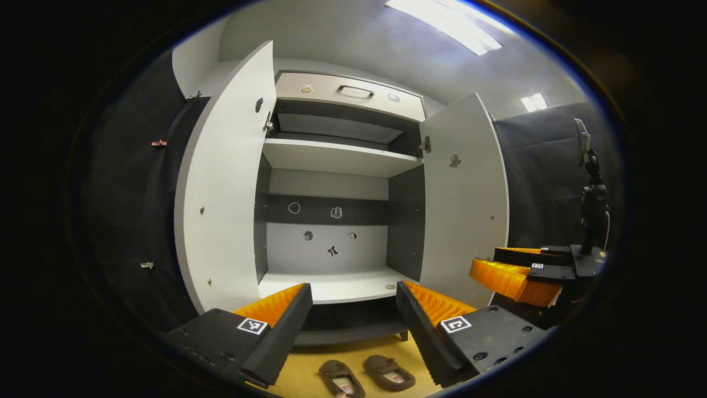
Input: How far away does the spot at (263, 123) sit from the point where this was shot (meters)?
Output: 0.353 meters
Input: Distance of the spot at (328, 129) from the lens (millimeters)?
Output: 653 millimeters
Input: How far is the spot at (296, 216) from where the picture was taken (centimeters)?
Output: 65.1 centimeters
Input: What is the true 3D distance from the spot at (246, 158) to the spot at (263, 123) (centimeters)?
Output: 13.9 centimeters
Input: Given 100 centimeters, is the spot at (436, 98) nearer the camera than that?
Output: no
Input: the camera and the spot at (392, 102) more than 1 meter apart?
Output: no
